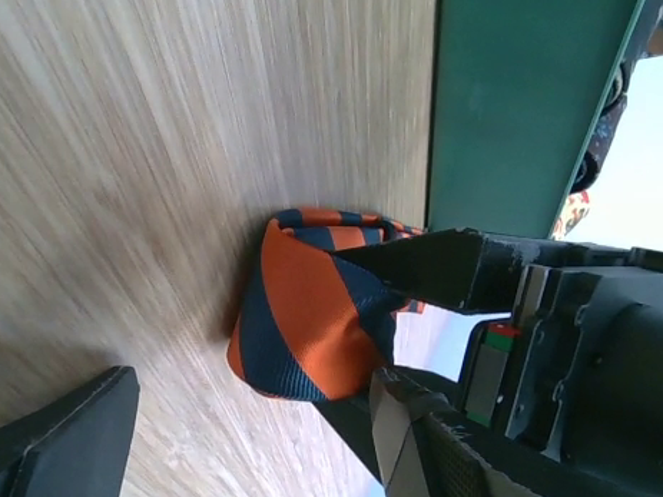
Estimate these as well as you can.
Prompt: Need the left-right offset of the fabric at 315,328 wrt the fingertips. (in metres) Answer in JSON. Use signs: + is right.
Response: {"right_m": 0.019}

Prompt: tcp to the fabric at 315,328 along the approach axis, how far
(in metres) Answer in JSON.
Response: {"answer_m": 0.018}

